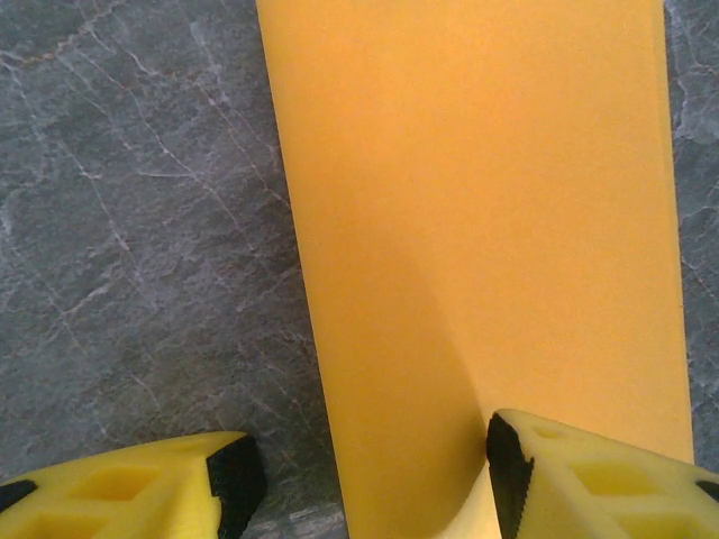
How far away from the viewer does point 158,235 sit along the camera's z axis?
0.084 m

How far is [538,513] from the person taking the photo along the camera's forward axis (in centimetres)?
6.6

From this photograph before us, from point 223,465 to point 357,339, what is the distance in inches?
1.40

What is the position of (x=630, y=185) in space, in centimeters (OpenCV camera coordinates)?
(6.2, -1.9, 9.8)

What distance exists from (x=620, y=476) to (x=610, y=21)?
0.090m

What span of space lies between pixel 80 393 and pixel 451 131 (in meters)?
0.089

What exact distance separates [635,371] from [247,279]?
91mm

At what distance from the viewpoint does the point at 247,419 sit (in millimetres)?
90

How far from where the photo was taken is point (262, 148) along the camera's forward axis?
0.086 m

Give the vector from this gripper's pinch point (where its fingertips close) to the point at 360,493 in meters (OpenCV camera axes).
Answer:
(0.000, 0.013, 0.001)

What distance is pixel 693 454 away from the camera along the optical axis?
0.109 m

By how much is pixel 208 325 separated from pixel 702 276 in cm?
11.4

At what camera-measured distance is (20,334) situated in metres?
0.081

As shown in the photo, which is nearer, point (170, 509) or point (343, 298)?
point (170, 509)

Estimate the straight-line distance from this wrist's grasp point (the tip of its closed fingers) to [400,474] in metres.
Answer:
0.013

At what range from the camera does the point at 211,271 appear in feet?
0.282

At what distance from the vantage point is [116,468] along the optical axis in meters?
0.074

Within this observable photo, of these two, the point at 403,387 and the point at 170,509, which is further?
the point at 403,387

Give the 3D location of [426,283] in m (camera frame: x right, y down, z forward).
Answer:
(0.015, 0.003, 0.091)

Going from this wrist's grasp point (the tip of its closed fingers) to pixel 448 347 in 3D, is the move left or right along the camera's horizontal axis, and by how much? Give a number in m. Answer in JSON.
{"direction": "right", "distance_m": 0.019}

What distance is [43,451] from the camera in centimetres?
8.4

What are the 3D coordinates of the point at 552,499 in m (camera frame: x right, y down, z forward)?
(0.028, 0.032, 0.061)

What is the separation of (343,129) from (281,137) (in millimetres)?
12
